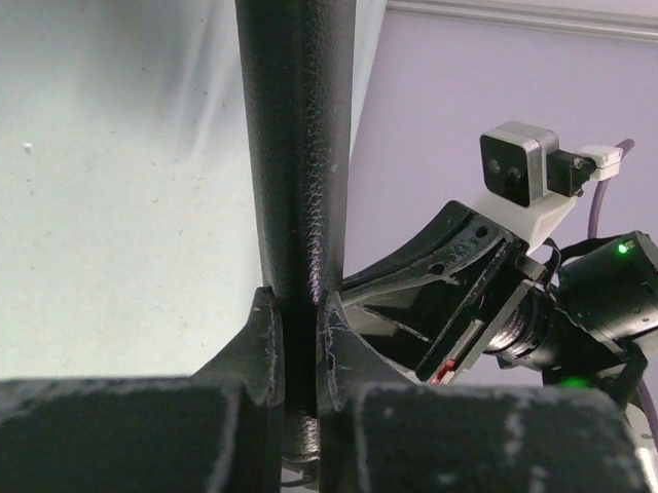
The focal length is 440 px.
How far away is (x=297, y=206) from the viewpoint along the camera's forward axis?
0.09 meters

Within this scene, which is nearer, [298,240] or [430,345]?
[298,240]

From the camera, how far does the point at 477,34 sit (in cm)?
86.0

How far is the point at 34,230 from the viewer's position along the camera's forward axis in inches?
5.93

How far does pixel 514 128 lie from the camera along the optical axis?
0.27 m

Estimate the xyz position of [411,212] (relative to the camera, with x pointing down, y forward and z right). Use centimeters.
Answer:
(-6.5, 84.1, 15.5)

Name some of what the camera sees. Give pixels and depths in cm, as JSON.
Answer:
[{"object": "worktop", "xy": [56, 185], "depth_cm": 15.6}, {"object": "case", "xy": [297, 154], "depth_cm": 8.5}]

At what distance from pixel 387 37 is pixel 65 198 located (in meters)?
0.85

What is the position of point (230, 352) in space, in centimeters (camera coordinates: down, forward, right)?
(2.2, 9.0, -2.0)

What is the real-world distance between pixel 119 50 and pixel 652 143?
0.91m

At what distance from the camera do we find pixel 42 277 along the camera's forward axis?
15.9 centimetres

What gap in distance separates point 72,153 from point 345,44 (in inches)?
5.03

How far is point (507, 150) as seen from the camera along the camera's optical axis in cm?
26.2

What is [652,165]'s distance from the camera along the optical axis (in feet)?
2.59

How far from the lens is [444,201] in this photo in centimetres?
83.5

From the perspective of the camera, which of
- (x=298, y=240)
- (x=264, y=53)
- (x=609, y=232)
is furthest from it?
(x=609, y=232)

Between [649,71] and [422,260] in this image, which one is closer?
[422,260]

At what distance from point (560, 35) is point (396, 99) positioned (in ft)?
1.05
